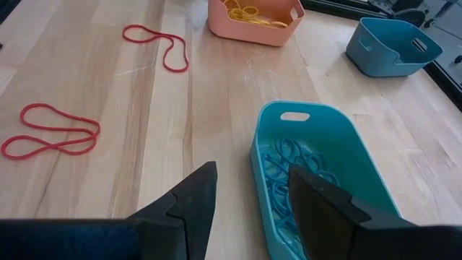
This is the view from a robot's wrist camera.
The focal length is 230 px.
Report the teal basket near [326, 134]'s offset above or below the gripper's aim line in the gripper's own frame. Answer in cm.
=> The gripper's vertical error to the teal basket near [326, 134], expressed in its own frame, is 3.8 cm down.
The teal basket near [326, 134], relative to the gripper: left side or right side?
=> To reach the teal basket near [326, 134], the hand has to go right.
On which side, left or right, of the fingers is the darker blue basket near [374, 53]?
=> To center on the darker blue basket near [374, 53], the arm must translate right.
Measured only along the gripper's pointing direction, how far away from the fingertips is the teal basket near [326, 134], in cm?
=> Along the tool axis, the teal basket near [326, 134] sits beyond the tool tip by 14.6 cm.
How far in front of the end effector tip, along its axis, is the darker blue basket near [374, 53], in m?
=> The remaining forward travel before the fingers are even with the darker blue basket near [374, 53] is 0.315 m.
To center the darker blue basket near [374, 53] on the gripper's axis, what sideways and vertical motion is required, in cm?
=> The alignment correction needed for the darker blue basket near [374, 53] in the tool frame is 22.8 cm right and 4.3 cm up.
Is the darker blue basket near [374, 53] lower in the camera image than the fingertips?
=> No.
